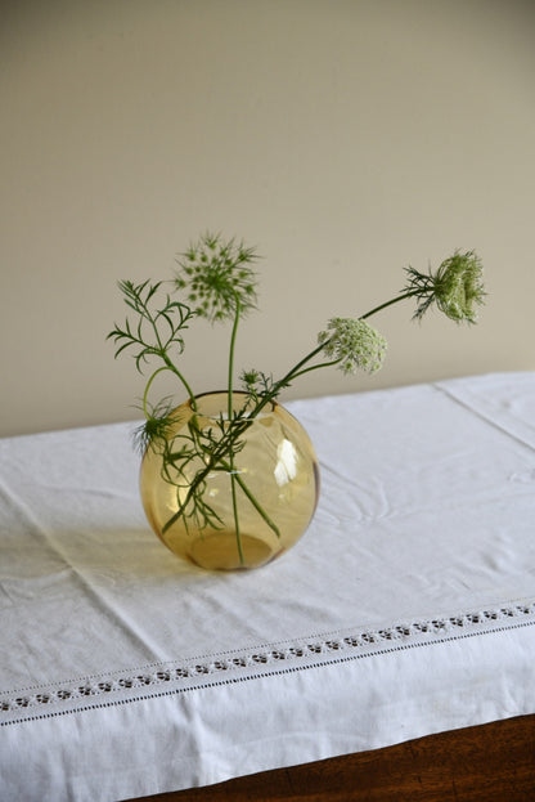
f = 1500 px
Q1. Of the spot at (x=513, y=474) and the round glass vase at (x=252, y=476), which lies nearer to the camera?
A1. The round glass vase at (x=252, y=476)

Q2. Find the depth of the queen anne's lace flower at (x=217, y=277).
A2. 3.9 ft

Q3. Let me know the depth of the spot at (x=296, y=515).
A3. 4.2 ft

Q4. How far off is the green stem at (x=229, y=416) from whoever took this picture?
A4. 4.1 ft

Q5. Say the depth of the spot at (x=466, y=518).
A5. 4.6 ft

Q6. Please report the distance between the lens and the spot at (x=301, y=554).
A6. 4.4 ft

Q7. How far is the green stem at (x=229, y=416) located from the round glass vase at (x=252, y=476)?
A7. 0.2 ft

